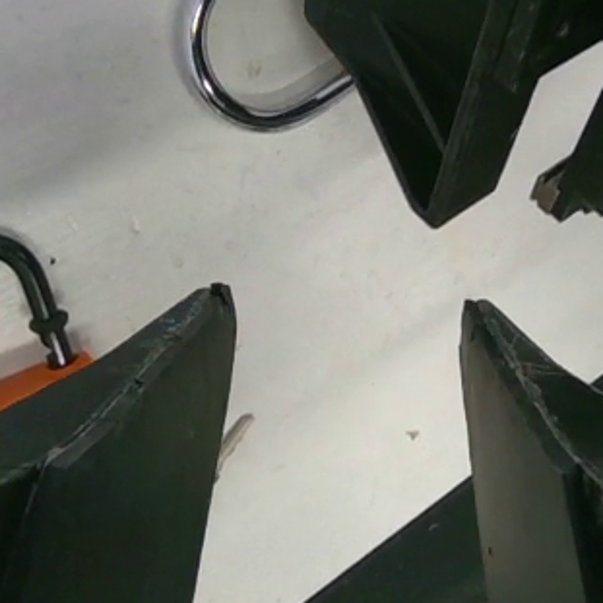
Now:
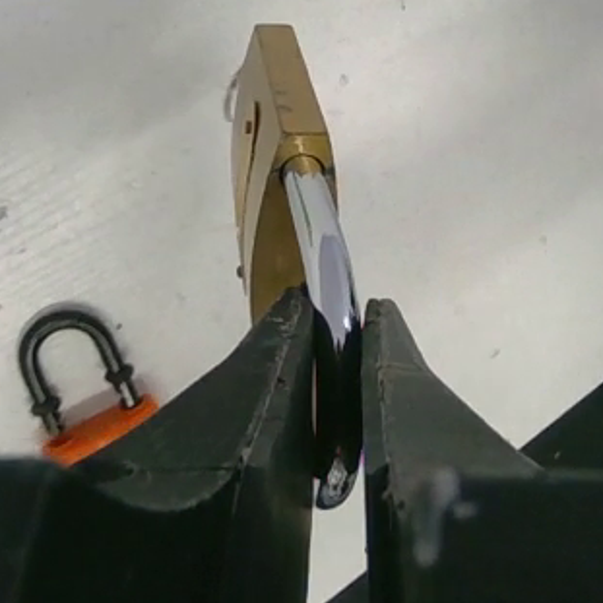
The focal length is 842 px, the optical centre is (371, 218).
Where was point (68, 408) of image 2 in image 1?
out of view
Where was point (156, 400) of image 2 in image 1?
[94, 359]
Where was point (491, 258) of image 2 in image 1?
[497, 222]
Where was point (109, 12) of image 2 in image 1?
out of view
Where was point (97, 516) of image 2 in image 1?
on the gripper
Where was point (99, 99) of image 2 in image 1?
out of view
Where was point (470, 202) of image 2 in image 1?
hidden
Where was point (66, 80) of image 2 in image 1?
out of view
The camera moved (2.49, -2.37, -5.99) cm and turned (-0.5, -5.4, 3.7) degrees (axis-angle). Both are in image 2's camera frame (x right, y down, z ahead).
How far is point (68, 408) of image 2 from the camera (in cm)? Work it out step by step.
Match in image 1: out of view, so can't triangulate
Depth ≈ 29.3 cm
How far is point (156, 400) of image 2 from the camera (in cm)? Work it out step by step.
Match in image 1: (94, 359)
Lens distortion: small
Corrected for the turn = (94, 359) rotated by (0.5, 5.4, -3.7) degrees = (189, 363)
Parallax in y = 363 - 400 = -37 px
Pixels from centre = 363 - 218 = 145 px
Depth = (focal length * move down - pixels from centre * move ahead) / parallax = (842 * (-2.37) - 145 * (-5.99)) / (-37) = (-1995.54 - (-868.55)) / (-37) = -1126.99 / (-37) = 30.5 cm
